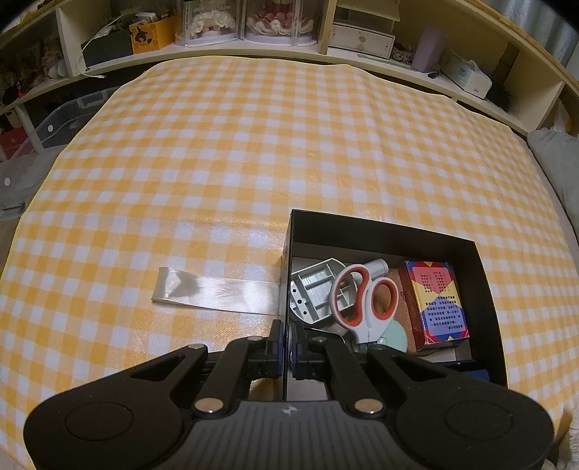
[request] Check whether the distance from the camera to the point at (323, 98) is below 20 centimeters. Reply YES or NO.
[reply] NO.
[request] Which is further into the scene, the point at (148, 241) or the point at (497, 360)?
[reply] The point at (148, 241).
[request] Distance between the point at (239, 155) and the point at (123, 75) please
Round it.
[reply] Approximately 54 centimeters.
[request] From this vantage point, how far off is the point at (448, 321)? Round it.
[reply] Approximately 23 centimeters.
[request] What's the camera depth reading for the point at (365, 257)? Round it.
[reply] Approximately 26 centimeters.
